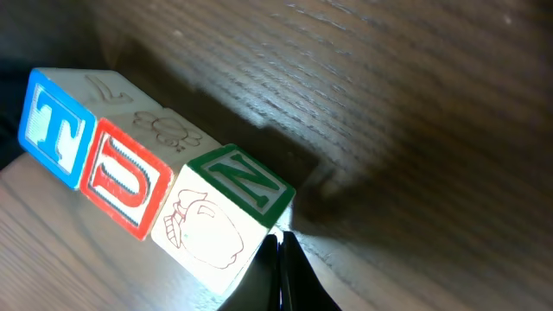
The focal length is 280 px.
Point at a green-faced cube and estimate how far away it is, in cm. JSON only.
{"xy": [229, 199], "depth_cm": 7.6}
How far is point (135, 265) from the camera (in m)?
0.137
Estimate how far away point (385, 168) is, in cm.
8.7
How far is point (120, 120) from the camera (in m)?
0.086
